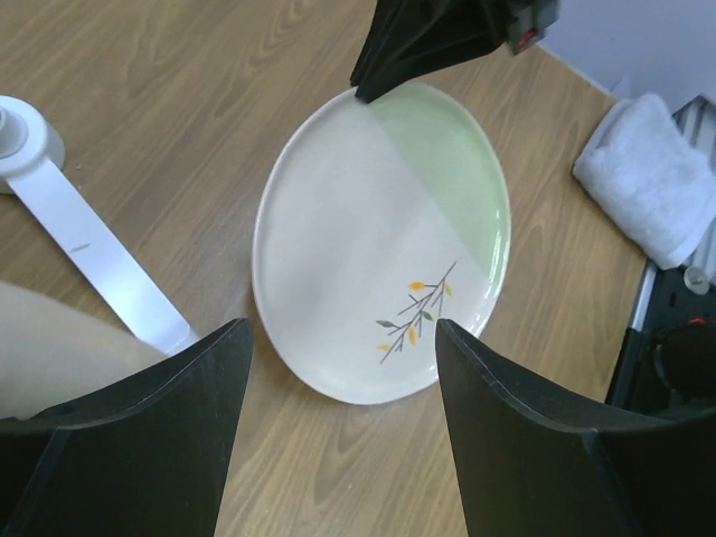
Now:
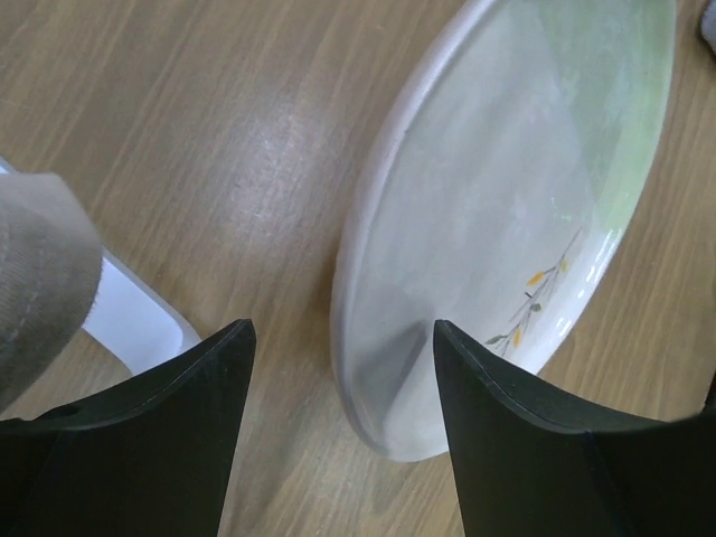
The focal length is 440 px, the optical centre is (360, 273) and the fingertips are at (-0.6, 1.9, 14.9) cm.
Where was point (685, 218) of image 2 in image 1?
[569, 296]
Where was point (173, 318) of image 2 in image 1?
[185, 318]
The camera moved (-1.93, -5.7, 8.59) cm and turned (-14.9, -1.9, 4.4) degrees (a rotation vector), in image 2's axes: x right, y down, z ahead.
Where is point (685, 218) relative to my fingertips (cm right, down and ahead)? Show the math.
Match in image 1: (569, 296)
Lens distortion: small
With the camera's turn undone = (569, 296) rotated by (14.9, 1.9, -4.4) degrees = (590, 162)
Disparity in x = 590 - 685 = -95 px
Pixels from centre = 590 - 360 = 230 px
Depth = (focal length * move right - pixels from centre * move ahead) / disparity = (440 * (-1.93) - 230 * 8.59) / (-95) = (-849.2 - 1975.7) / (-95) = -2824.9 / (-95) = 29.7 cm
Right of the camera ≈ 22.2 cm
Down from the camera ≈ -3.8 cm
From the fingertips = (right, down, depth) - fingertips = (22.2, -3.8, 29.7) - (-0.6, 1.9, 14.9) = (22.8, -5.7, 14.8) cm
Between the fingers? no
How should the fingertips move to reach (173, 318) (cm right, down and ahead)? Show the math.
Match in image 1: (185, 318)
Lens distortion: small
With the camera's turn undone = (185, 318) rotated by (14.9, 1.9, -4.4) degrees = (201, 216)
Disparity in y = 216 - 318 = -102 px
Pixels from centre = 216 - 273 = -57 px
Depth = (focal length * move down - pixels from centre * move ahead) / disparity = (440 * (-5.7) - (-57) * 8.59) / (-102) = (-2508 - (-489.63)) / (-102) = -2018.37 / (-102) = 19.8 cm
Right of the camera = (x - centre x) * depth / focal length = (173 - 360) * 19.8 / 440 = -8.4 cm
Down from the camera = (y - centre y) * depth / focal length = (318 - 273) * 19.8 / 440 = 2.0 cm
From the fingertips = (right, down, depth) - fingertips = (-8.4, 2.0, 19.8) - (-0.6, 1.9, 14.9) = (-7.8, 0.1, 4.9) cm
Between the fingers? no
